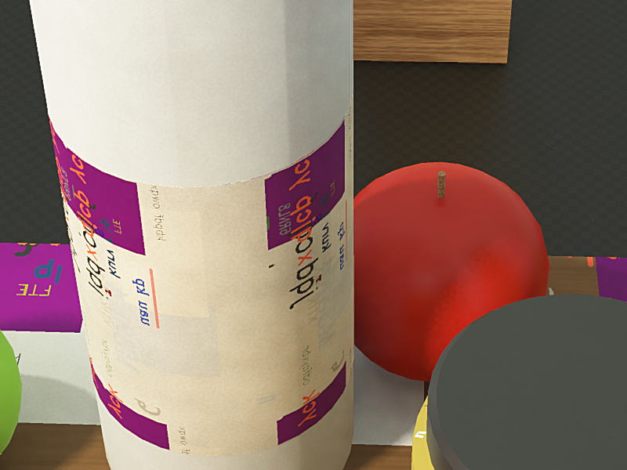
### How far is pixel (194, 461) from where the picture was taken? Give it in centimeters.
51.7 cm

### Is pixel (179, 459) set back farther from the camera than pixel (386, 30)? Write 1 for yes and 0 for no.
0

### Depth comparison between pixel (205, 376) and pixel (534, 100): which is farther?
pixel (534, 100)

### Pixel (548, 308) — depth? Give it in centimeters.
40.9 cm

